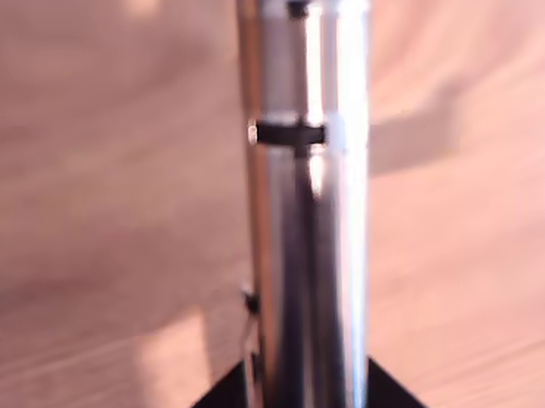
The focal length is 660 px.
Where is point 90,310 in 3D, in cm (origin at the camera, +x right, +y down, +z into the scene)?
(-4.5, 2.6, 16.5)

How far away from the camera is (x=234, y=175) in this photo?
172 millimetres

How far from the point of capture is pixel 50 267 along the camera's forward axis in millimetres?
161

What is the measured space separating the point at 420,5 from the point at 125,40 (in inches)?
3.15

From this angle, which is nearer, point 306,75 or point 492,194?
point 306,75

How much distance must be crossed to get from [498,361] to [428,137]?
0.251ft

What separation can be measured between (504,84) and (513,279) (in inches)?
2.35

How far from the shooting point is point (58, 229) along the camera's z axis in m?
0.160

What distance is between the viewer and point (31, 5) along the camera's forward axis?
153 mm

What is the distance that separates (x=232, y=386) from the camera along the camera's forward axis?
0.114 meters

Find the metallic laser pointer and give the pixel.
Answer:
[309,248]

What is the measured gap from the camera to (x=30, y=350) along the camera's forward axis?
6.37 inches

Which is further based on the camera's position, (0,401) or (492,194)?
(492,194)

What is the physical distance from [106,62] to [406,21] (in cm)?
8.0

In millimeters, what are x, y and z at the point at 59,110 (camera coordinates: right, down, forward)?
(-49, -22, 157)

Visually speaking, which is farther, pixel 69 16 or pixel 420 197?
pixel 420 197

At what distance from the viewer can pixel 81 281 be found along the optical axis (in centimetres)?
16.3

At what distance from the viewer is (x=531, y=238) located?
204mm
